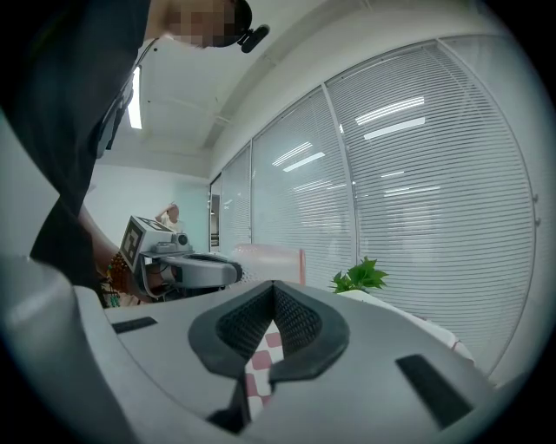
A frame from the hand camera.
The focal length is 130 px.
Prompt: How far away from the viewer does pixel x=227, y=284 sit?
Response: Around 138 millimeters

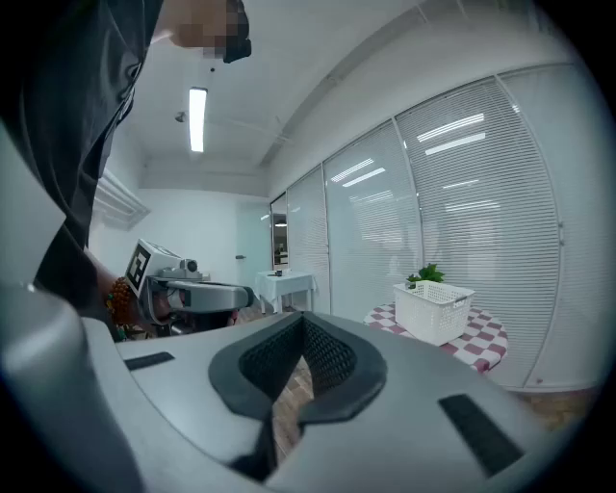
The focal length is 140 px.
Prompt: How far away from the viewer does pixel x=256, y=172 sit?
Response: Around 3483 millimeters

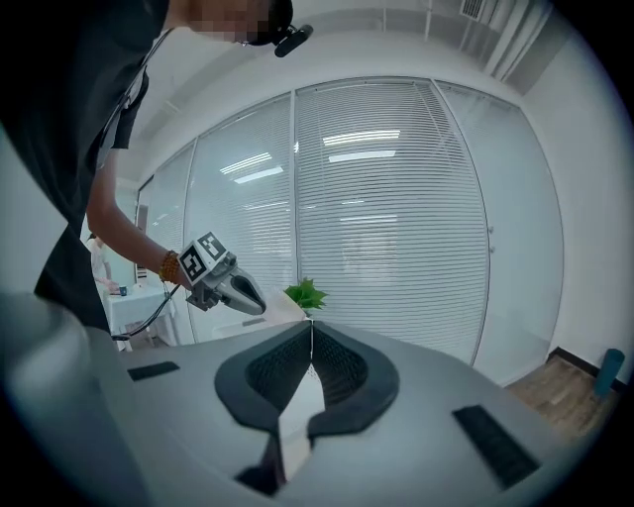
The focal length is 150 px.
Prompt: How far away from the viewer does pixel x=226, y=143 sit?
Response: Around 1016 millimeters

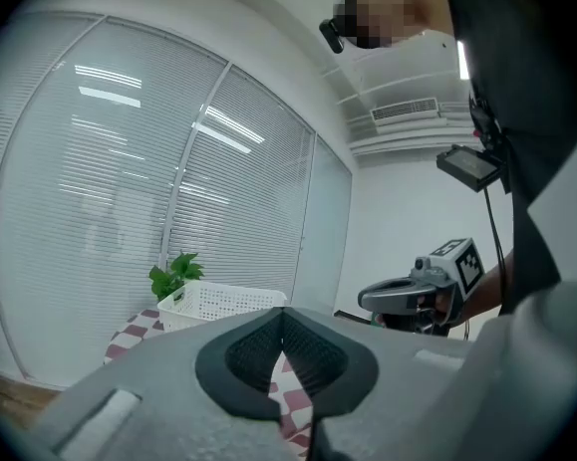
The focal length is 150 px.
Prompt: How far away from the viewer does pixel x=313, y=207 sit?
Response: Around 1585 millimeters

